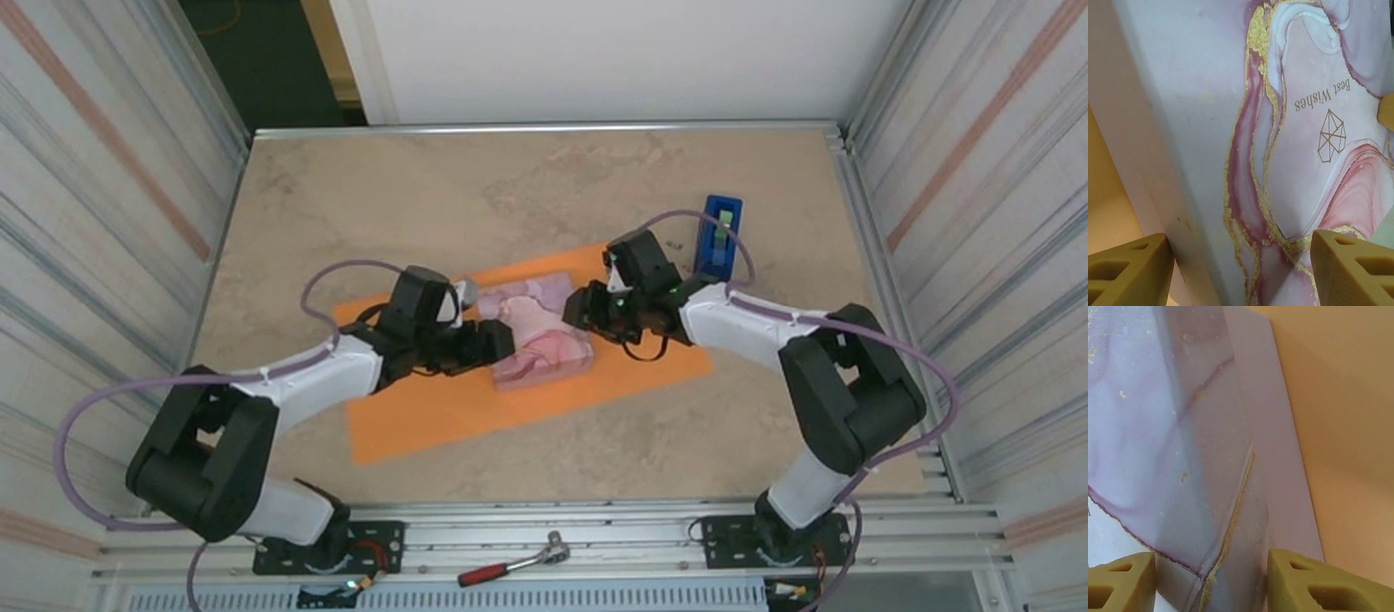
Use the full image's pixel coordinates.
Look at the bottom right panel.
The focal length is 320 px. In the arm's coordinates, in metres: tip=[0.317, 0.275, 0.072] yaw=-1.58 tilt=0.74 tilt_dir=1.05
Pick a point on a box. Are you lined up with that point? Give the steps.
Box: at (1138, 419)
Going straight down, the gripper lands at: (1212, 565)
Offset right in the image ≈ -0.012 m
Offset up in the image ≈ 0.043 m
Image right, in the arm's axes = (cos(yaw), sin(yaw)) = (cos(-1.58), sin(-1.58)) = (-0.009, -1.000)
Image up, in the arm's axes = (-sin(yaw), cos(yaw)) = (1.000, -0.009)
Move = offset right * image right + offset up * image up = -0.012 * (-0.009, -1.000) + 0.043 * (1.000, -0.009) = (0.043, 0.012) m
Goal = tip + move = (0.317, 0.275) + (0.043, 0.012) = (0.360, 0.287) m
Distance to move = sqrt(0.043^2 + 0.012^2) = 0.045 m
Lined up (within 0.02 m)? 0.045 >= 0.02, so no
